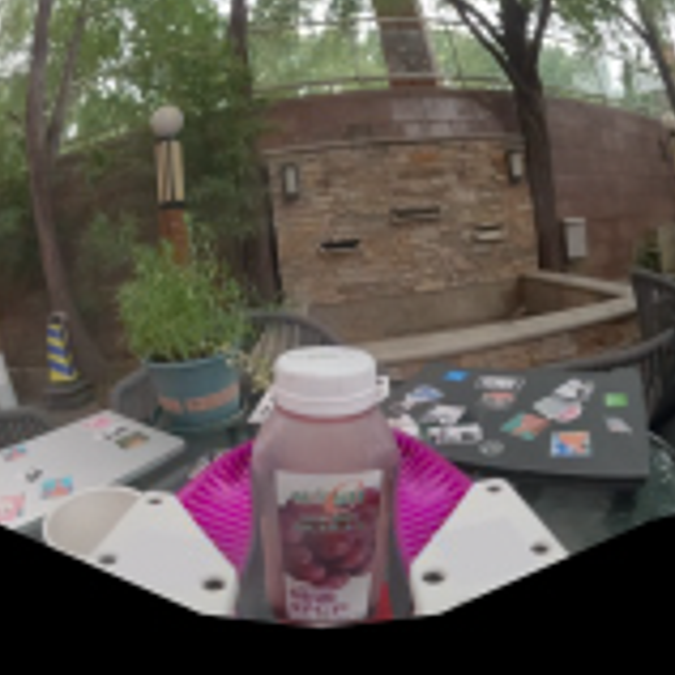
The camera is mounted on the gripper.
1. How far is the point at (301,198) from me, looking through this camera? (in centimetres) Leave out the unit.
281
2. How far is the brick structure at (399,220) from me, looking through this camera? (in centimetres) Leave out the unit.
293
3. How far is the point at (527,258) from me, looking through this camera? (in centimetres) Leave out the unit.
307
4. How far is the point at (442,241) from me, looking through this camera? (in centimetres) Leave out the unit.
300
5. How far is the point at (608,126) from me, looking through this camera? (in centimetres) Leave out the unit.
253
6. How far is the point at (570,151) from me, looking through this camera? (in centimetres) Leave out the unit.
261
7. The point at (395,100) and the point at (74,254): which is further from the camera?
point at (395,100)
